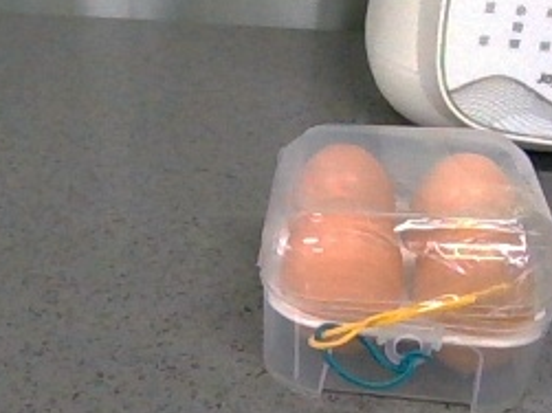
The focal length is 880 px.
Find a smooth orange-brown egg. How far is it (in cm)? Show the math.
Location: (339, 262)
Endpoints: (282, 266), (401, 266)
Apparent size = 401 - 282 = 119 px
True size ≈ 3.9 cm
Depth = focal length × true size / apparent size = 880 × 3.9 / 119 = 28.8 cm
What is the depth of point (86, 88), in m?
0.578
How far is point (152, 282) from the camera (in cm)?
37.2
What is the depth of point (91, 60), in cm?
63.0
